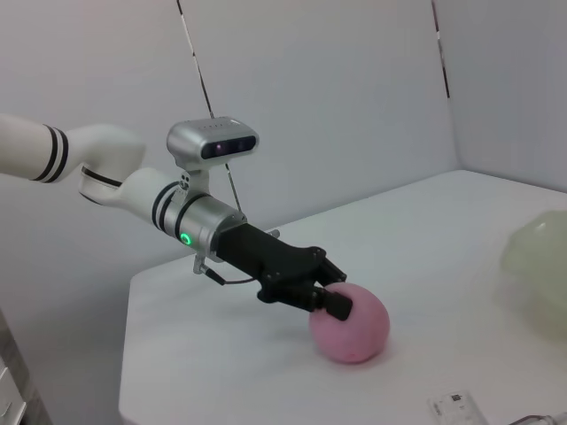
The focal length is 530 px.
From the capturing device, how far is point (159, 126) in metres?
0.839

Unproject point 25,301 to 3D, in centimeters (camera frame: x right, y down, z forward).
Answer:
(-40.9, 13.6, 84.0)

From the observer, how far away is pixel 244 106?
33.90 inches

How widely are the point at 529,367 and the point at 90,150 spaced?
1.470 ft

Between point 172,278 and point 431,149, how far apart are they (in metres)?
0.501

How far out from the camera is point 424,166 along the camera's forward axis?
3.147ft

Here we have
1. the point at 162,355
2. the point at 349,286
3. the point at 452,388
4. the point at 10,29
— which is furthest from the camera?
the point at 10,29

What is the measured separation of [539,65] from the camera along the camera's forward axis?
0.697 meters

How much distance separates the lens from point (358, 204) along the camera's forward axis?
0.909 meters

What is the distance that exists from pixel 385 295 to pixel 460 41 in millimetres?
481

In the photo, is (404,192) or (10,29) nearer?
(10,29)

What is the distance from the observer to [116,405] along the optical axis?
3.012 ft

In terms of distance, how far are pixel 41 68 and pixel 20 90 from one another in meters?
0.043

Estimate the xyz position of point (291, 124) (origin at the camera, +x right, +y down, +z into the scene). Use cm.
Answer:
(0.4, -14.8, 88.6)

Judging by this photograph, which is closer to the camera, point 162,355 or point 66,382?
point 162,355

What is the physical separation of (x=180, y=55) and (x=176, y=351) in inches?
18.34

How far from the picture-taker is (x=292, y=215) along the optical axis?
3.032 ft

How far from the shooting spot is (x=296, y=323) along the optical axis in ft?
1.819

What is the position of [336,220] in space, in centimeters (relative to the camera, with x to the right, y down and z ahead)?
(7.5, 1.1, 85.8)

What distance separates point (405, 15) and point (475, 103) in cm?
18.2

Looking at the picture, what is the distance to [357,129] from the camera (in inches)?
35.98

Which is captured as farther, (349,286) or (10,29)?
(10,29)

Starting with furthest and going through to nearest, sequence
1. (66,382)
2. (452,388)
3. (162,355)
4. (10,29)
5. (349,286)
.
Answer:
(66,382), (10,29), (162,355), (349,286), (452,388)
